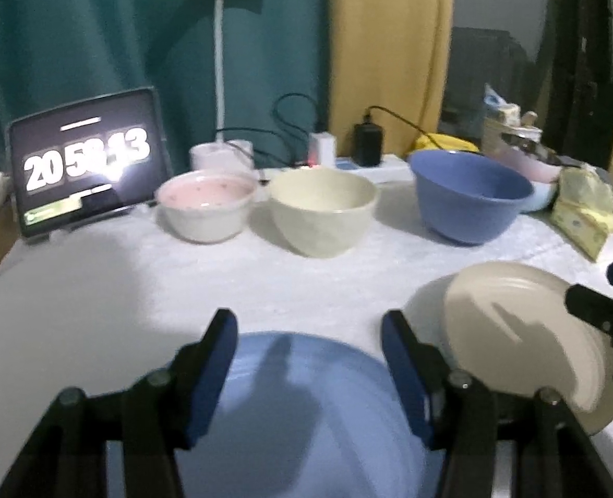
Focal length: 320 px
Q1. Distance of the spot at column 425, row 264 from the lens?
Options: 224 millimetres | 334 millimetres
A1. 334 millimetres

Q2. Compute the depth of the spot at column 256, row 138 in camera coordinates.
Options: 497 millimetres | 830 millimetres
A2. 497 millimetres

Q3. the camera and the round blue plate at column 303, row 464 more than 300 millimetres apart?
Options: Yes | No
A3. No

Q4. Order the spot at column 348, row 212 and the spot at column 275, row 28 by distance to the camera: which is closest?
Options: the spot at column 275, row 28 | the spot at column 348, row 212
A4. the spot at column 348, row 212

Q5. please estimate depth for the spot at column 88, row 271
Options: 300 millimetres | 158 millimetres
A5. 300 millimetres

